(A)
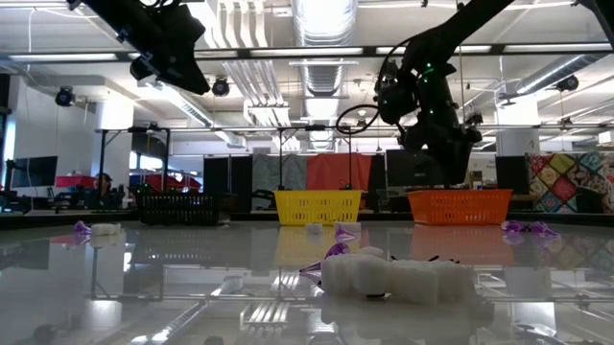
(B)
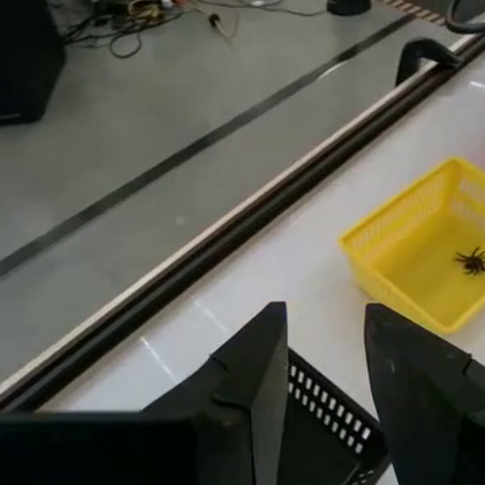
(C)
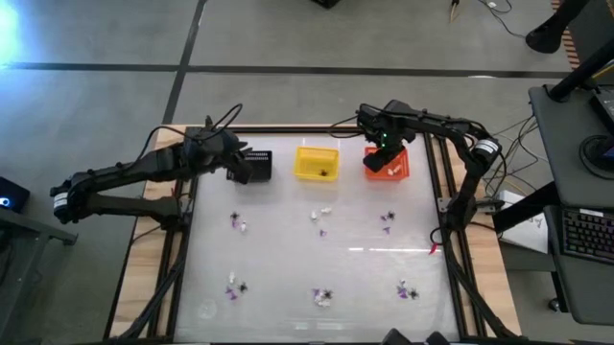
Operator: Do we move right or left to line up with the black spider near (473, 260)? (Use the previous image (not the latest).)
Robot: right
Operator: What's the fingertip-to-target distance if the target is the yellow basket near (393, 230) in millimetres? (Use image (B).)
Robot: about 297 millimetres
